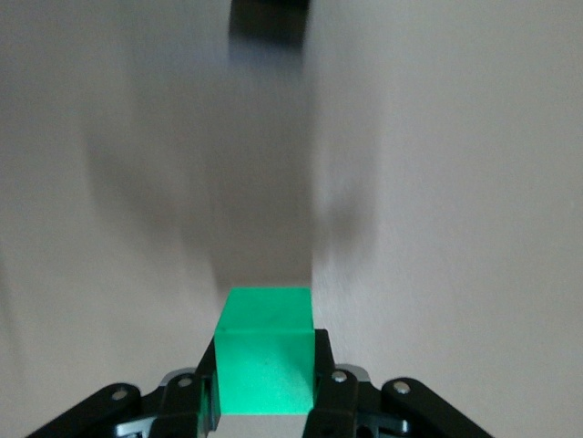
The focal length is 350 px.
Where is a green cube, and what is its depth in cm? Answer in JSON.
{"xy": [263, 352], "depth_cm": 12.3}
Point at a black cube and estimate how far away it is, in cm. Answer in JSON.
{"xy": [267, 21], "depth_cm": 15.8}
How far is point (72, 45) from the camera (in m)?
0.158
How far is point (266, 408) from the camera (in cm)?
12.7
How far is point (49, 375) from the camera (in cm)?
19.6
